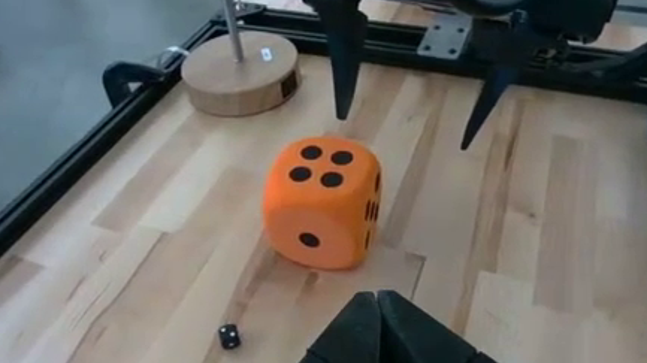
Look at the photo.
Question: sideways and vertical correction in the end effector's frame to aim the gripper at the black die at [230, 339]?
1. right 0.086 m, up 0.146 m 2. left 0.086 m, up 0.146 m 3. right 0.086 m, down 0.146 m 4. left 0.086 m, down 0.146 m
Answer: 4.

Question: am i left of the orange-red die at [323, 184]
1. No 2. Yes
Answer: 1.

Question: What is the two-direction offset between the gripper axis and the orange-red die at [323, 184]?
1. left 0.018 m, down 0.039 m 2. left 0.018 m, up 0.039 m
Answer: 1.

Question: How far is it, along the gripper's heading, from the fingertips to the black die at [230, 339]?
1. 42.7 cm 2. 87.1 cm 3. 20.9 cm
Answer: 3.

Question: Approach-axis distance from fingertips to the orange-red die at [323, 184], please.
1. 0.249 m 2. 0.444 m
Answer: 1.

